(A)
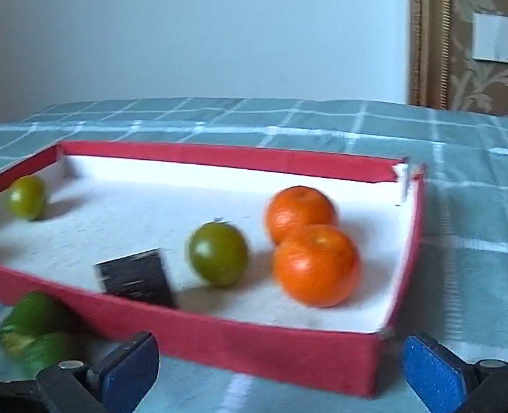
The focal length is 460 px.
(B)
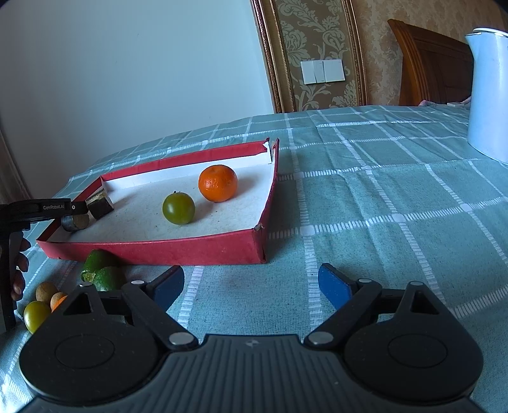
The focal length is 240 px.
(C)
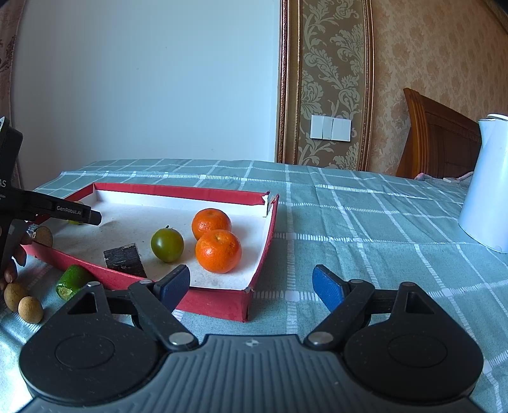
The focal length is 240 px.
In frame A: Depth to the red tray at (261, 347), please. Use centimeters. 18 centimeters
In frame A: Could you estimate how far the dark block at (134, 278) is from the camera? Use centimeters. 21 centimeters
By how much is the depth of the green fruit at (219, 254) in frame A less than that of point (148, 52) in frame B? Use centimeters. 43 centimeters
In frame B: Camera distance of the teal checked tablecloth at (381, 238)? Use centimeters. 18 centimeters
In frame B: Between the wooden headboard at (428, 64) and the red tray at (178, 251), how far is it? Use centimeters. 125 centimeters
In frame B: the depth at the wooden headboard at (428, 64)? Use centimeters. 71 centimeters
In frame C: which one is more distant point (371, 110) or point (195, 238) point (371, 110)
